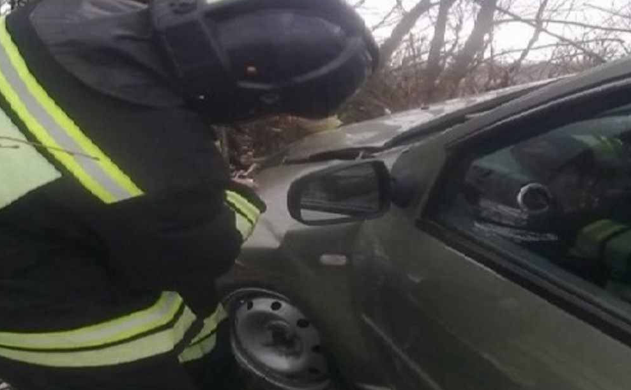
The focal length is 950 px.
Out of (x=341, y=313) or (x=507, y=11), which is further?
(x=507, y=11)

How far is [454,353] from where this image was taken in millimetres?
2230

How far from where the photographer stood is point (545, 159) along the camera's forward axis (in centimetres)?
225

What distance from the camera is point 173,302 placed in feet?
8.37

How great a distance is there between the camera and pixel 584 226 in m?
2.14

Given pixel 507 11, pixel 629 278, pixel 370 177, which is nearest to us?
pixel 629 278

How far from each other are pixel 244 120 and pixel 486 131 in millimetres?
595

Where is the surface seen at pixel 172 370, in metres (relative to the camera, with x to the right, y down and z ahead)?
(-0.38, 0.47, 2.55)

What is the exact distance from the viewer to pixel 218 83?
84.5 inches

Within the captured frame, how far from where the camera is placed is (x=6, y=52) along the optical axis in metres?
2.16

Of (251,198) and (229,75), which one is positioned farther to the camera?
(251,198)

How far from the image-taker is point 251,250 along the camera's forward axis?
304 centimetres

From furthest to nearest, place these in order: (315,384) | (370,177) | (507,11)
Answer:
(507,11)
(315,384)
(370,177)

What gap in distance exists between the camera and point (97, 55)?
2087 mm

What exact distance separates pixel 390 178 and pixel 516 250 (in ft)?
1.48

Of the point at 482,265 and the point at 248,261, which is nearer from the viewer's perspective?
the point at 482,265

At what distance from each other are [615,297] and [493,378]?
1.08 ft

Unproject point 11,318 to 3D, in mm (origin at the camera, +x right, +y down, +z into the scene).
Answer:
(-772, 314, 2388)

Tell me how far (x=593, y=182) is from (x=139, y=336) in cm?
119

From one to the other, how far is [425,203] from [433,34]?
4.54 m

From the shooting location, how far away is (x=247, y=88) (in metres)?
2.18

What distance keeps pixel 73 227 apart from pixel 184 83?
17.0 inches

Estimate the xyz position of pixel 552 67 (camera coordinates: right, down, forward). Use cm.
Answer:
(169, -91, 679)
